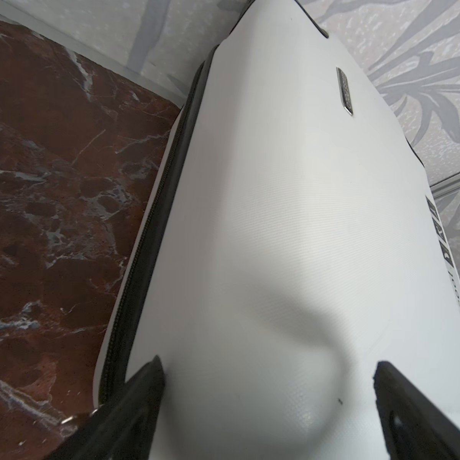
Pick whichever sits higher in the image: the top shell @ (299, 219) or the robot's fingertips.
In the image, the top shell @ (299, 219) appears higher than the robot's fingertips.

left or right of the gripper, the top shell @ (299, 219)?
Right, that's it.

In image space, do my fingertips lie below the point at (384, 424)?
No.

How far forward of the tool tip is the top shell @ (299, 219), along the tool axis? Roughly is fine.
Still 2 inches.

